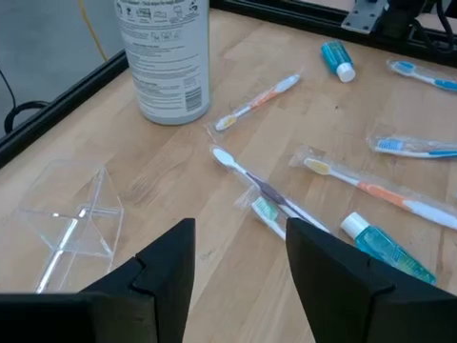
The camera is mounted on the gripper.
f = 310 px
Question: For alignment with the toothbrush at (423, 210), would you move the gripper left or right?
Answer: right

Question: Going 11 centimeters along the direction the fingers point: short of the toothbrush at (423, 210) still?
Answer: yes

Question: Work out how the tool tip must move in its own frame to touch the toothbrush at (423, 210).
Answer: 22.0 centimeters to the right, 9.5 centimeters down and 20.4 centimeters forward

